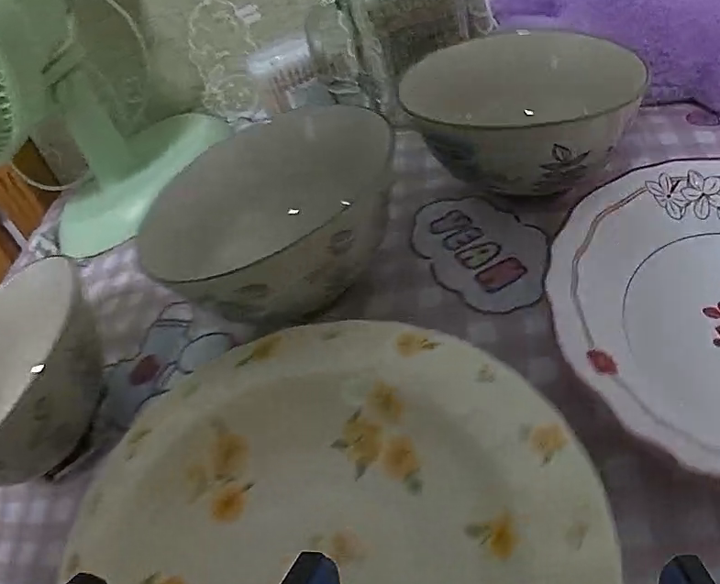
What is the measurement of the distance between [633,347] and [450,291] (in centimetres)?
8.9

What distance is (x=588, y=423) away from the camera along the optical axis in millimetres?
192

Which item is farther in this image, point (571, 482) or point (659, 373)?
point (659, 373)

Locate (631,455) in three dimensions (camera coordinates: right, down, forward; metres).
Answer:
(0.096, 0.056, 0.177)

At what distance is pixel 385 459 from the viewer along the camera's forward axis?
195 mm

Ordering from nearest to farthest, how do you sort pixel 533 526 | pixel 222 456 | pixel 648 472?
pixel 533 526
pixel 648 472
pixel 222 456

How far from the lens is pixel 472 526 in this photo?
0.163 meters

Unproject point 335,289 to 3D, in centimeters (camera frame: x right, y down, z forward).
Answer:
(-1.1, -0.1, 24.1)

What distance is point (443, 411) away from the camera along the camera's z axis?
7.17 inches

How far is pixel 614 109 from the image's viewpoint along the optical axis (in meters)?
0.216

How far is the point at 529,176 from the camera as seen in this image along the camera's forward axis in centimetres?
24.8

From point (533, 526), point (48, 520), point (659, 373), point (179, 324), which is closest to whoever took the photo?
point (533, 526)

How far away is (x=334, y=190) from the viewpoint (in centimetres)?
27.8

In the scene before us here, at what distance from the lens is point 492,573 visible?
0.487 feet

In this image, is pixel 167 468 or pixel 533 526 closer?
pixel 533 526

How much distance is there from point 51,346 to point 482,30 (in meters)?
0.320

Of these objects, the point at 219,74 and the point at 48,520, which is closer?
the point at 48,520

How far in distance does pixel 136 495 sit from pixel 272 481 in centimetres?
5.7

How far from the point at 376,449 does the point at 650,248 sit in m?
0.149

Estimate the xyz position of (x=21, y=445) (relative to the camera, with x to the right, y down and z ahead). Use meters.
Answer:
(-0.153, 0.055, 0.211)

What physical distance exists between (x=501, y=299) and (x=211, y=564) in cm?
16.6

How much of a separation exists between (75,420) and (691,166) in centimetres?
31.1

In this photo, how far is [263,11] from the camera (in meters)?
0.441
